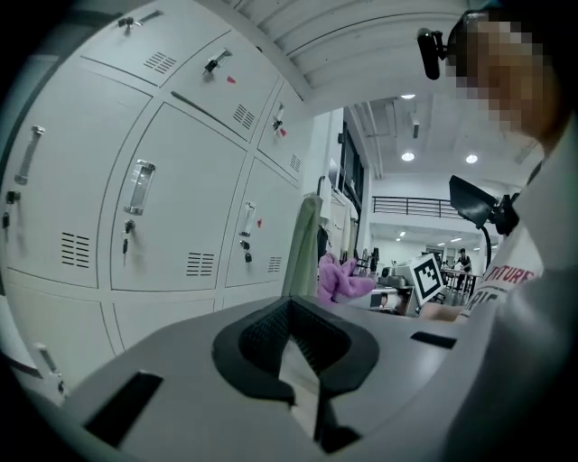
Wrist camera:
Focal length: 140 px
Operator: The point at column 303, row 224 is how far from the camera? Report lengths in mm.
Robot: around 1118 mm
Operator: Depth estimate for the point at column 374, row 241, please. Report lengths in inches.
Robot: around 274.5 in
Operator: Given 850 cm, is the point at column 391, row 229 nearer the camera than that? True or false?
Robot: true
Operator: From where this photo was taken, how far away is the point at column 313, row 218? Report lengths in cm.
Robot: around 114.5 cm
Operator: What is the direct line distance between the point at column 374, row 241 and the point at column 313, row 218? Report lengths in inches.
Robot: around 292.9 in
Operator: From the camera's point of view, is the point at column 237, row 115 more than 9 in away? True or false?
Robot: true
